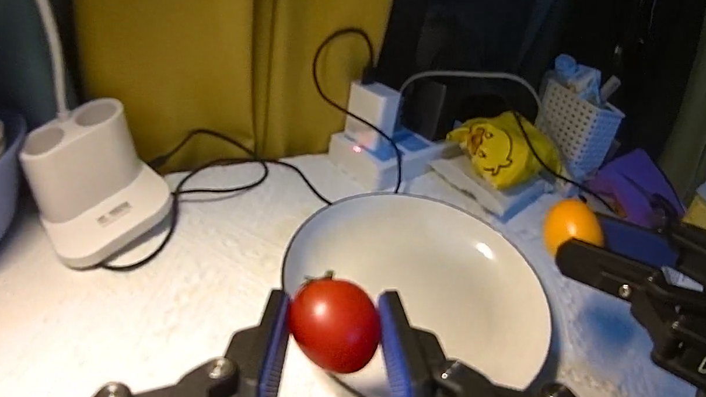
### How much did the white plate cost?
Can't tell from the photo.

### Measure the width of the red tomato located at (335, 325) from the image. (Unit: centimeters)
3.2 cm.

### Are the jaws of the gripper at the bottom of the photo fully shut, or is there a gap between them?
There's a gap between them.

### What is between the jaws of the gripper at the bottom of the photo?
A red tomato.

